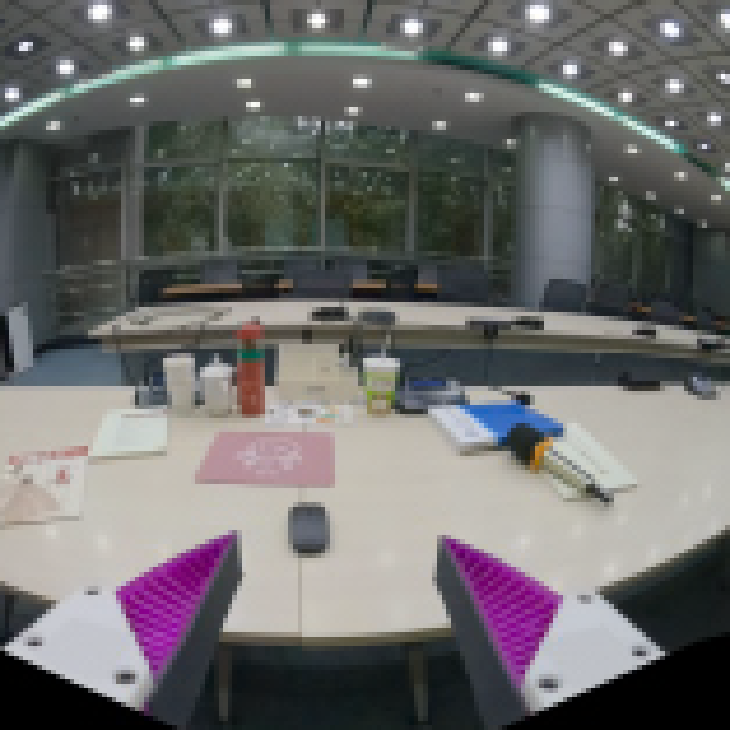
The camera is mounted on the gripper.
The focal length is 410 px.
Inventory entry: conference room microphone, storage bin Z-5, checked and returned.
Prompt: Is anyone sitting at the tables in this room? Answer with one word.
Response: No

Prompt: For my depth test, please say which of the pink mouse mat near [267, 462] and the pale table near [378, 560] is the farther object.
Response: pink mouse mat

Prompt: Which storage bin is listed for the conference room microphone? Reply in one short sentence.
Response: The microphone is listed in storage bin Z-5.

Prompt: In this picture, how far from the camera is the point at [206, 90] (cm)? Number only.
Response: 344.2

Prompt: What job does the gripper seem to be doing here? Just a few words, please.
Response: Tidying or moving desk items

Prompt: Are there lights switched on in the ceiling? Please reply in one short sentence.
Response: Yes, many ceiling lights are on.

